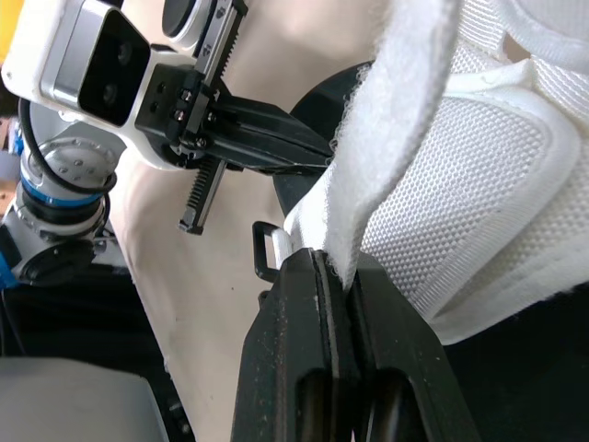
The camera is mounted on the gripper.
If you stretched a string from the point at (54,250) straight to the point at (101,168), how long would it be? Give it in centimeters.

roughly 11.5 cm

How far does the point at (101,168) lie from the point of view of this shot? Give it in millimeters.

roughly 252 mm

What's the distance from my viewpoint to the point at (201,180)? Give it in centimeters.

roughly 20.1 cm

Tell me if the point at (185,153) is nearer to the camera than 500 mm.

yes

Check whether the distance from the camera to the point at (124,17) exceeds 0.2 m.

no

